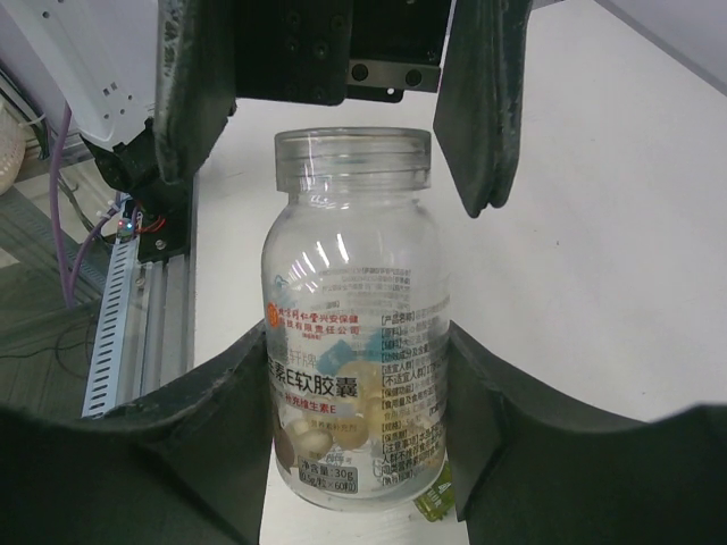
Camera-wise, the spot at pixel (x=260, y=189) or the spot at pixel (x=332, y=228), which is closer? Reply in plain English. -> Comparing the spot at pixel (x=260, y=189) with the spot at pixel (x=332, y=228), the nearer to the camera is the spot at pixel (x=332, y=228).
Camera-wise, the spot at pixel (x=328, y=101) or the spot at pixel (x=391, y=449), which is closer? Reply in plain English. -> Comparing the spot at pixel (x=328, y=101) with the spot at pixel (x=391, y=449), the nearer to the camera is the spot at pixel (x=391, y=449).
From where this photo was taken, how far away is the spot at pixel (x=308, y=387)? Reply in plain English. -> The camera is separated from the spot at pixel (x=308, y=387) by 104 mm.
Has the spot at pixel (x=475, y=480) got more than 190 mm of space between it and the camera? Yes or no? -> no
What depth would a depth sensor at the camera report for the spot at pixel (x=501, y=61)? Reply in plain English. -> Relative to the camera, the spot at pixel (x=501, y=61) sits at a depth of 99 mm.
